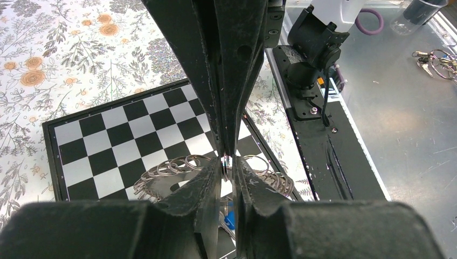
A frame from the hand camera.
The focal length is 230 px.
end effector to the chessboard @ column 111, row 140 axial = 0.142 meters
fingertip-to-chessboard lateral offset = 0.185 meters left
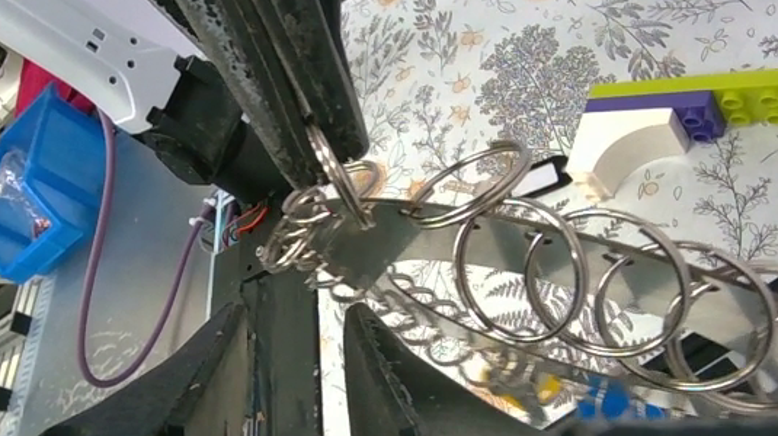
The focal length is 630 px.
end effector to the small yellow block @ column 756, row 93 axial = 0.166 meters
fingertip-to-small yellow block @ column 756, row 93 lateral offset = 0.224 meters right
